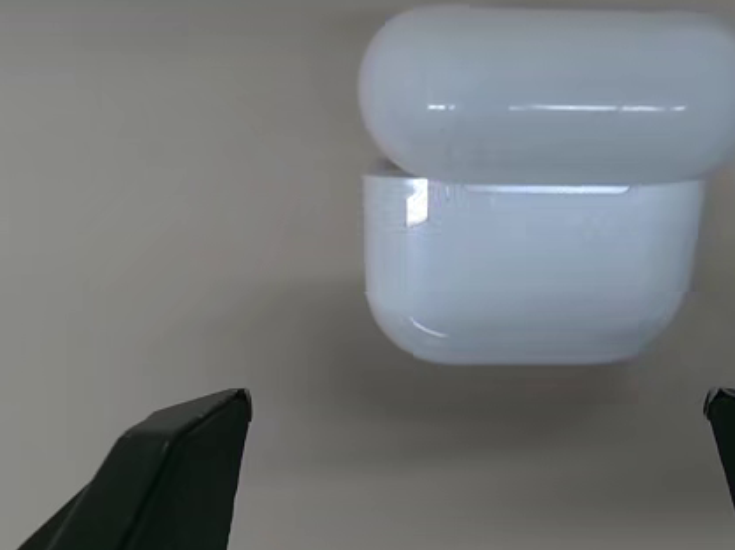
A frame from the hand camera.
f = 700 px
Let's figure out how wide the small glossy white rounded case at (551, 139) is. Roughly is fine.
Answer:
About 4cm
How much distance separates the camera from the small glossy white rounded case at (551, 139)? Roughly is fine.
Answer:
About 8cm
